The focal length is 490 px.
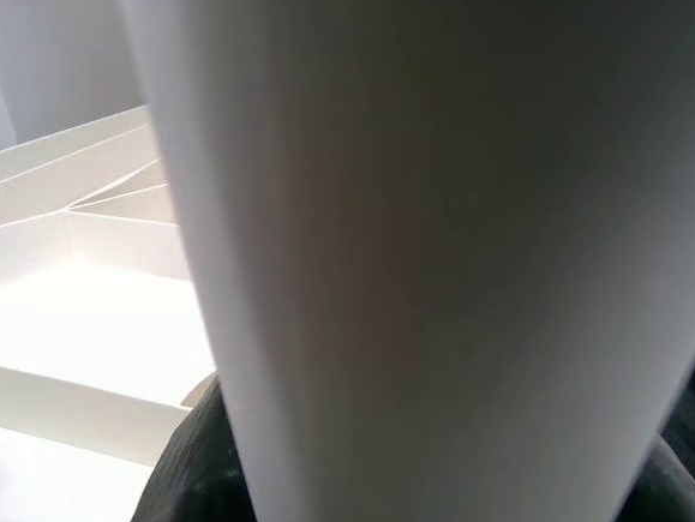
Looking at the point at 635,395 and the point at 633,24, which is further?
the point at 635,395

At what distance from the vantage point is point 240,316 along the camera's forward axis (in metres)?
0.059

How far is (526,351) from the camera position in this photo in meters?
0.052

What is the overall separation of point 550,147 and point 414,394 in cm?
2.9

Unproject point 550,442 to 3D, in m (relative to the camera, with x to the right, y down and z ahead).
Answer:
(0.024, 0.022, 0.058)

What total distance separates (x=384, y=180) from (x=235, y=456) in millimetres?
42

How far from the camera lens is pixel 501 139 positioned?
0.140 ft

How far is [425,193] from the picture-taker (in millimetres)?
45

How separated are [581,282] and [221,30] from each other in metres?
0.044

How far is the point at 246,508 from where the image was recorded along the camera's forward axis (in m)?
0.063

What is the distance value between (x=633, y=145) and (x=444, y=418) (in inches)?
1.34

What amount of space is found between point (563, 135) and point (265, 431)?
49 millimetres

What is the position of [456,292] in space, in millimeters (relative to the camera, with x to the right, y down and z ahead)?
(11, 3, 49)

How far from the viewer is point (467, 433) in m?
0.056

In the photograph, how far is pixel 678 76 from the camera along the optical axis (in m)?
0.044

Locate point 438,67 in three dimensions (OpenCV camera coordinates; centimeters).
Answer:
(0.8, -1.6, 4.1)

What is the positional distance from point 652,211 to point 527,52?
2.2cm

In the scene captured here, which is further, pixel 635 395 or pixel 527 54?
pixel 635 395

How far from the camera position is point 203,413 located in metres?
0.068

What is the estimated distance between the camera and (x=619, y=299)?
0.053 metres
